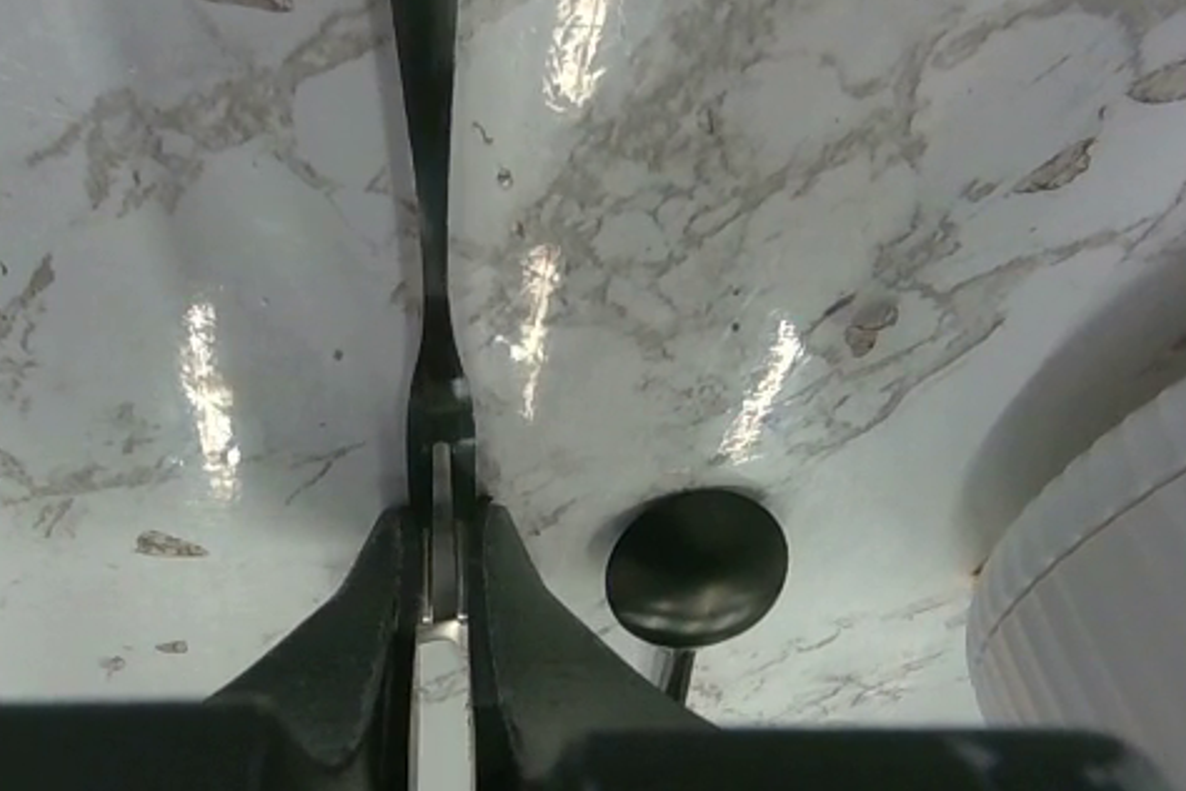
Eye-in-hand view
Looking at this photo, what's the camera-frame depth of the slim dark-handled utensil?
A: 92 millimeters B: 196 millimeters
A: 92 millimeters

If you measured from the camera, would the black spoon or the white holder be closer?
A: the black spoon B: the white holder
B: the white holder

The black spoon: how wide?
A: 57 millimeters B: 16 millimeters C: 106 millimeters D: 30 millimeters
D: 30 millimeters

